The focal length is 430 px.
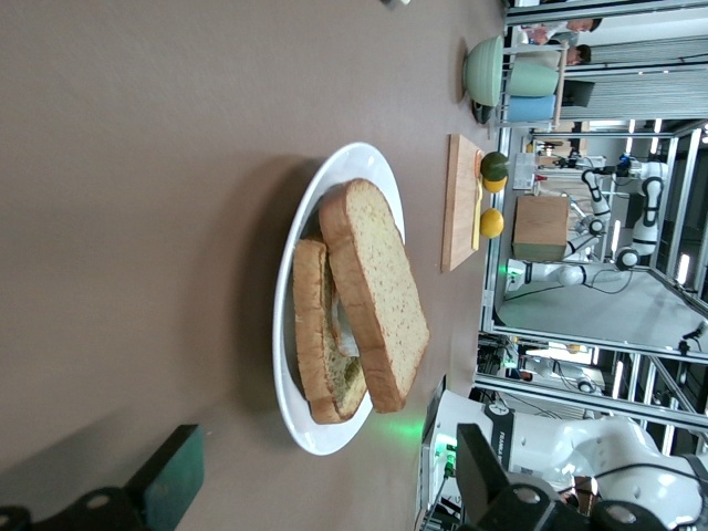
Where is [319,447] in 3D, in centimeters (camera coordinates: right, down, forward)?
(-2.5, 11.6, 27.9)

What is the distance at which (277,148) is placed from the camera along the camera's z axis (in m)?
0.261

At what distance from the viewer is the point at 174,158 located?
188 millimetres

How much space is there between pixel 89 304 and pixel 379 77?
336 mm

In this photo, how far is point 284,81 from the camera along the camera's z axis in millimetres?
261

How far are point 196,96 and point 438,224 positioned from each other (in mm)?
551

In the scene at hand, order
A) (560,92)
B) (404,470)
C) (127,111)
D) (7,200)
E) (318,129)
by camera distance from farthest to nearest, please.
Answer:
1. (560,92)
2. (404,470)
3. (318,129)
4. (127,111)
5. (7,200)

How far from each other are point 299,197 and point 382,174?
82 millimetres

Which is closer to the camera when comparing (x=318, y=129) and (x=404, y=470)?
(x=318, y=129)

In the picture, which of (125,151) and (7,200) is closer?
(7,200)

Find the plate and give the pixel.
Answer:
[291, 386]

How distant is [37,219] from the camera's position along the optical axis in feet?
0.456

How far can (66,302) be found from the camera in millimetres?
150

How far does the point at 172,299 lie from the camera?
19.6cm

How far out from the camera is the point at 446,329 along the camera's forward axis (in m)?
0.867

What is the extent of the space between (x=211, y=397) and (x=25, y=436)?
92 mm

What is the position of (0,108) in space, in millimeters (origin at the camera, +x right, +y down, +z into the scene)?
(-106, -48, 127)

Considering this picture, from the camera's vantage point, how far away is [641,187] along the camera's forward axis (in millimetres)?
2321
